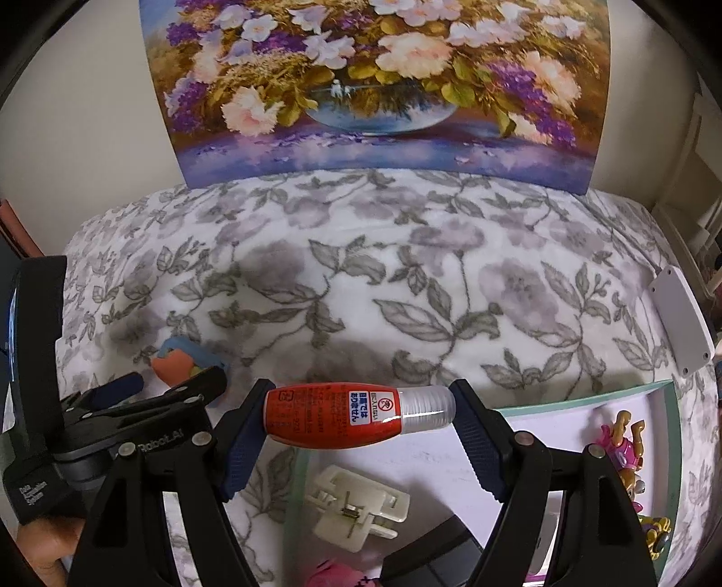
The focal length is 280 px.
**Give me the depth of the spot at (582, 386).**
15.3 cm

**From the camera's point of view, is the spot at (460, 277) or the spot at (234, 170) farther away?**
the spot at (234, 170)

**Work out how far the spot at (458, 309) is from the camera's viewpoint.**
19.8 cm

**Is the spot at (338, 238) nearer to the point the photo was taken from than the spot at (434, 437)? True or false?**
false

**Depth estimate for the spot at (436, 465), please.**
14.3 cm

